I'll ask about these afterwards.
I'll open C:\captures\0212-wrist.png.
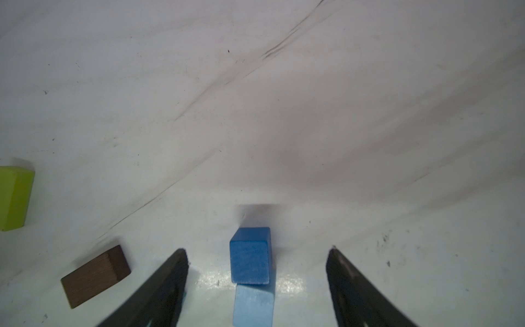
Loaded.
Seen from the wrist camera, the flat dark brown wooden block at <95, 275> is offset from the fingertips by 15 cm to the left.
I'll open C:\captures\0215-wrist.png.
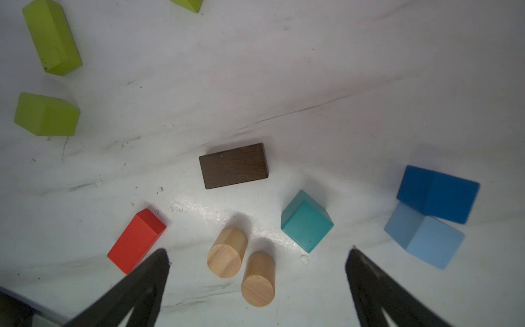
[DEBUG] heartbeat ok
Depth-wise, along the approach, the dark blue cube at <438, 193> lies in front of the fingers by 4 cm.
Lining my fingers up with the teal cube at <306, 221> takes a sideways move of 4 cm to the right.
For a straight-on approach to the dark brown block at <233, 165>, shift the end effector 2 cm to the left and 1 cm up.
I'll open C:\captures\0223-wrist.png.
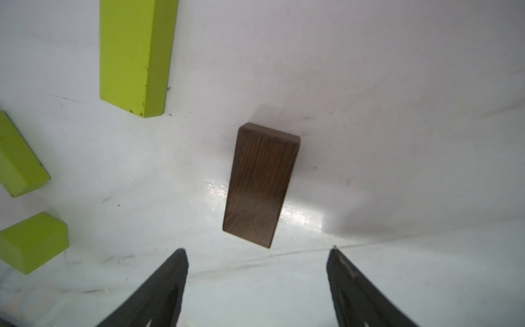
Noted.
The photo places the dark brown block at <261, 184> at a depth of 9 cm.
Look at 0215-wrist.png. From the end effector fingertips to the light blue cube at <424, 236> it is 13 cm.
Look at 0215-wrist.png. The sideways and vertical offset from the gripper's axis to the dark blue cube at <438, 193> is 13 cm to the right and 1 cm up.
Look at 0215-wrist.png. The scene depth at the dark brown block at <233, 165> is 16 cm.
